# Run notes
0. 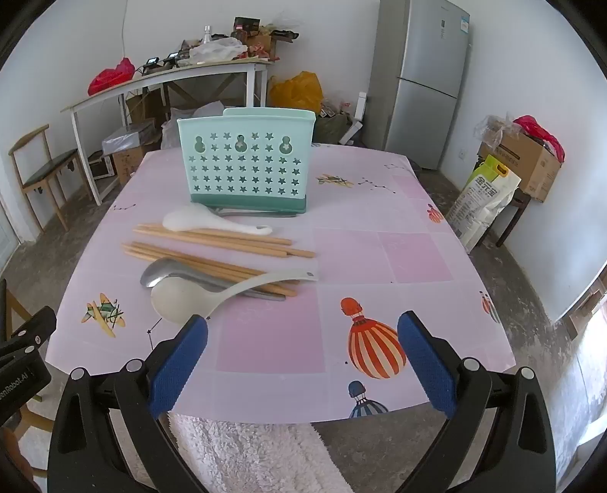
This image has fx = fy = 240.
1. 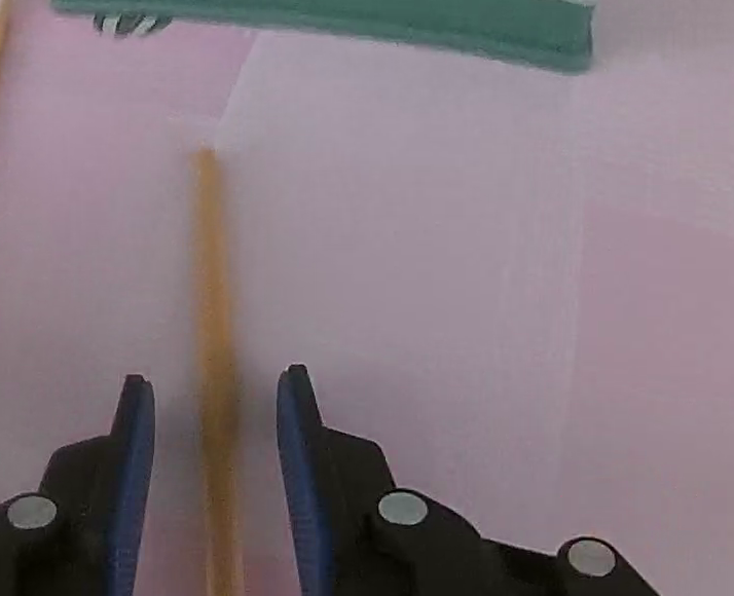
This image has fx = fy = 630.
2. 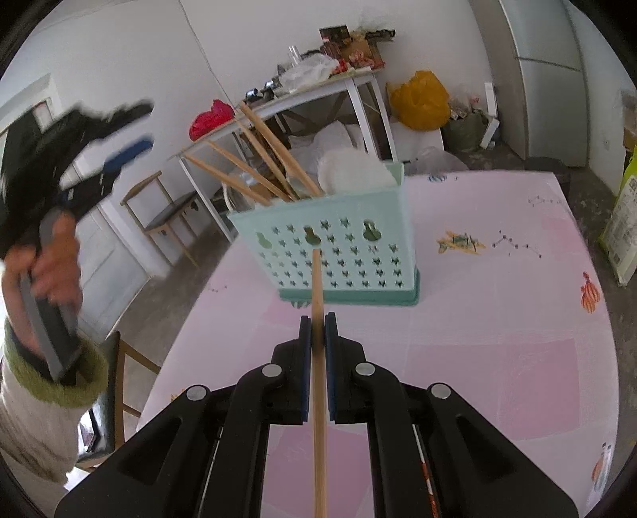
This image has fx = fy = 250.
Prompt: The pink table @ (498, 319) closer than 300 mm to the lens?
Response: yep

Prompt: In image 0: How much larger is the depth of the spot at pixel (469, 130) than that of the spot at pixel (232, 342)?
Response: Looks like 1193 mm.

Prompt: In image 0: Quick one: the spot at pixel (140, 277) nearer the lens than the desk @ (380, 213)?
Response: yep

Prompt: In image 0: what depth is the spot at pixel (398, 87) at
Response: It's about 1330 mm away.

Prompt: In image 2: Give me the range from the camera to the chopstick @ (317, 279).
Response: 146 mm from the camera.

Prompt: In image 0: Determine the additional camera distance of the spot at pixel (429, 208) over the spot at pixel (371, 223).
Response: About 54 mm.

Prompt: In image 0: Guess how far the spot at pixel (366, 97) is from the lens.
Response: About 1731 mm from the camera.

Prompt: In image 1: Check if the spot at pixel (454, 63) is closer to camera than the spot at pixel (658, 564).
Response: nope

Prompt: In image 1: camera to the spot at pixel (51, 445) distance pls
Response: Roughly 124 mm from the viewpoint.

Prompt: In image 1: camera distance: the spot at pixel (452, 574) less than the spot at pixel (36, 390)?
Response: yep

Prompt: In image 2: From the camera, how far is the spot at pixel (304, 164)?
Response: Looks like 1422 mm.

